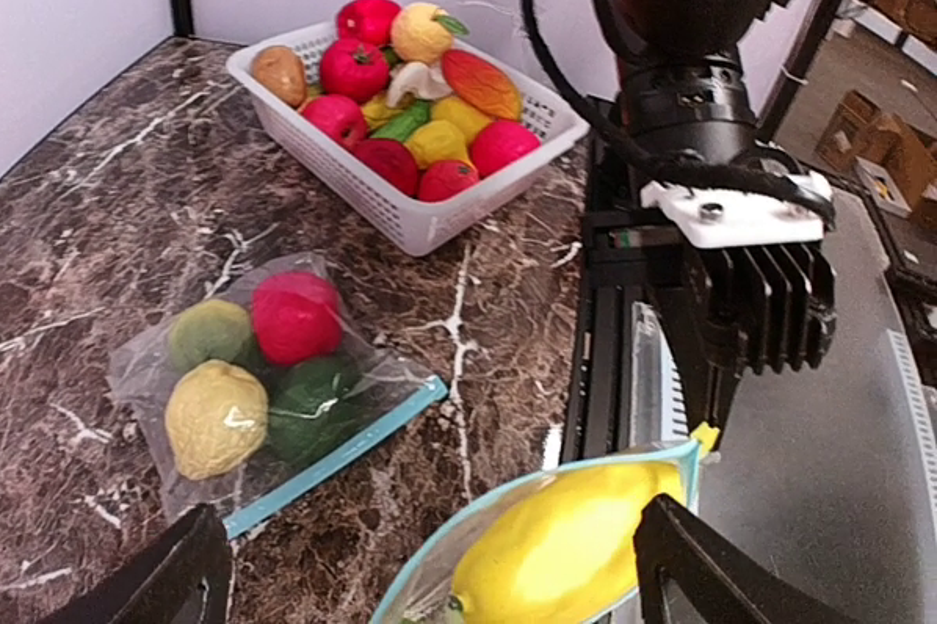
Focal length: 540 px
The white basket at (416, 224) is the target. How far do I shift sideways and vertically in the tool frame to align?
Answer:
0.4 inches to the left, 3.2 inches down
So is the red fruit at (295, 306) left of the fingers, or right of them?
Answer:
left
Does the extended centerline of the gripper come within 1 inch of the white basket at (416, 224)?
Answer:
no
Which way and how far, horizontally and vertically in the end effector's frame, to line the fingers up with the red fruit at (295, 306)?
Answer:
3.7 inches to the left, 4.0 inches down
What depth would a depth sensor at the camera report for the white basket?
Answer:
around 18.2 inches
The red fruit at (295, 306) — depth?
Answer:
around 14.8 inches
